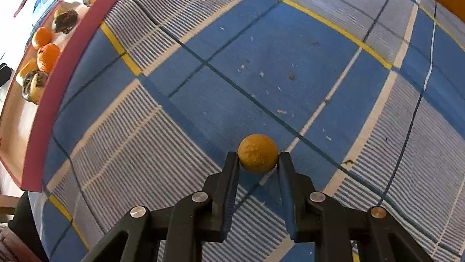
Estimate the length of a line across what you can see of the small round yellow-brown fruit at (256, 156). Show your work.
Actual size ≈ 2.3 cm
Edges: (253, 173), (262, 134)
Apparent size = √((262 − 253)² + (173 − 134)²) = 40 px
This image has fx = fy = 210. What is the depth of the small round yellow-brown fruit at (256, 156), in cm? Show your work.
Distance = focal length × actual size ÷ apparent size = 210 × 2.3 ÷ 40 = 12.1 cm
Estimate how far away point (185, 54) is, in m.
0.17
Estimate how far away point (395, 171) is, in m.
0.12
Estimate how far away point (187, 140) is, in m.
0.14
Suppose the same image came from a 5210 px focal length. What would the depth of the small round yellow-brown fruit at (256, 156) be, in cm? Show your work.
Distance = focal length × actual size ÷ apparent size = 5210 × 2.3 ÷ 40 = 299.6 cm
